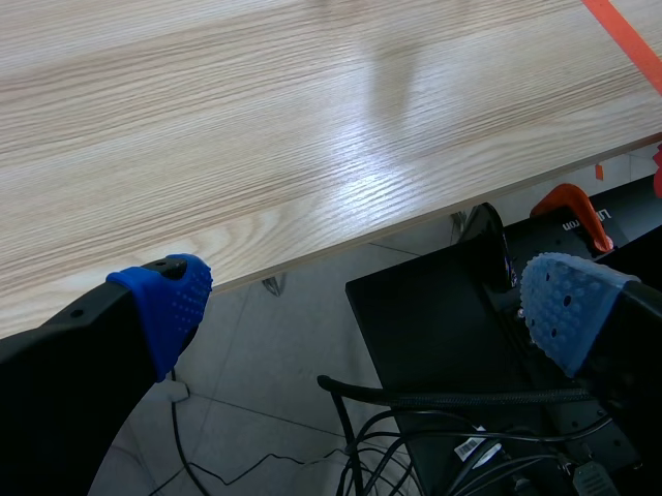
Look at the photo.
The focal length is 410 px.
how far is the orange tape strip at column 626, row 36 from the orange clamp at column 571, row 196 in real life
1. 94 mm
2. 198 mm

2.

